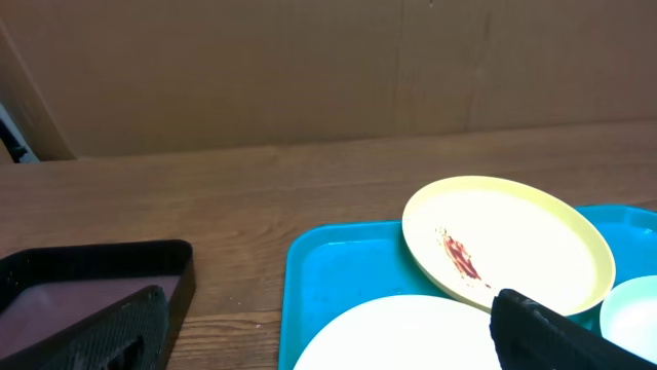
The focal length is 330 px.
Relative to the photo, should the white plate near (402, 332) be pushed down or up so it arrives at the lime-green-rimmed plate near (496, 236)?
Up.
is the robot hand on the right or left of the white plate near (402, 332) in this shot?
Left.
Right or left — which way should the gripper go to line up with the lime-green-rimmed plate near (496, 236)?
Right.
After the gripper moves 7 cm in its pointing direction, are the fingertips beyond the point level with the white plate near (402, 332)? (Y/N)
N.
